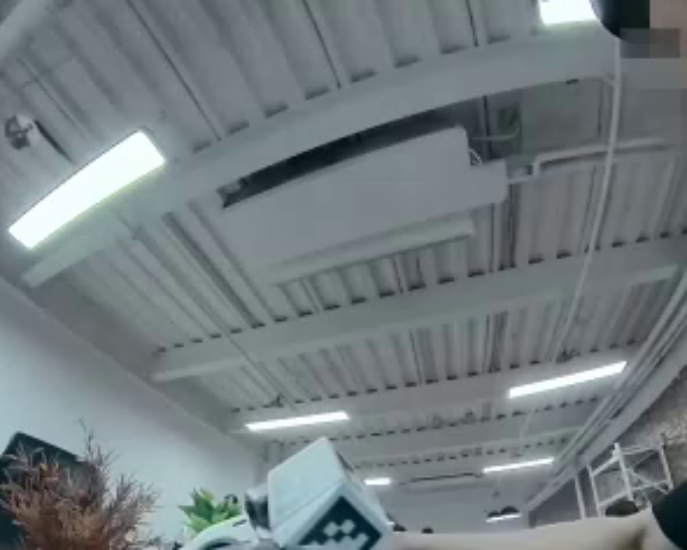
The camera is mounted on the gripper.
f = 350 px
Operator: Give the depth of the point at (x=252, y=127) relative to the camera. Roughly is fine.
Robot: approx. 7 ft
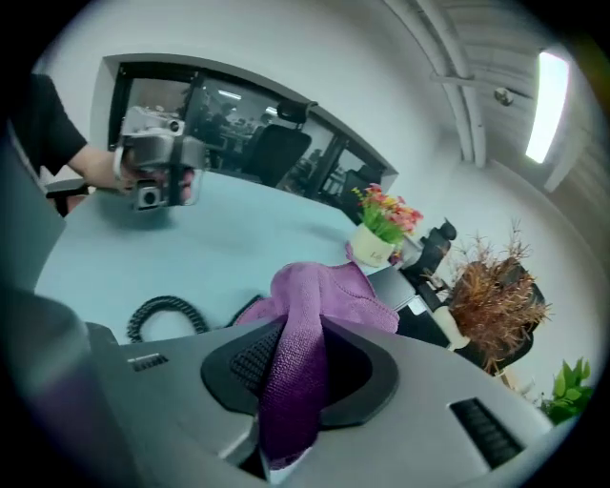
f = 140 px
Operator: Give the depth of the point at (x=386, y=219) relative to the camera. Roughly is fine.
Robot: approx. 1 ft
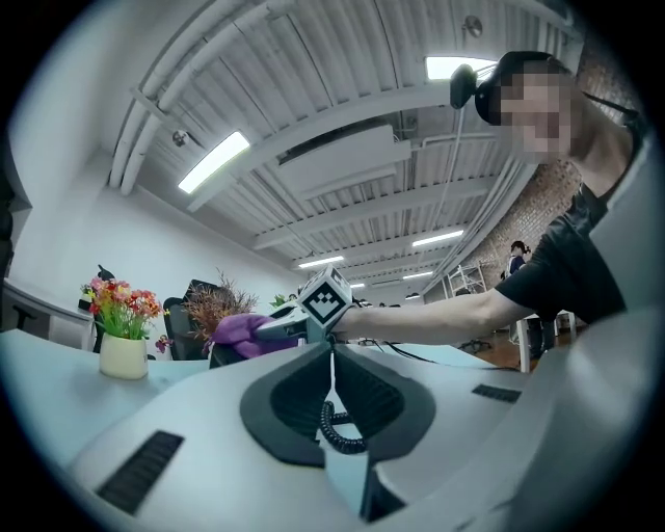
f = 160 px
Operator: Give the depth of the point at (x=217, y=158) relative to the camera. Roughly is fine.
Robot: approx. 4 ft
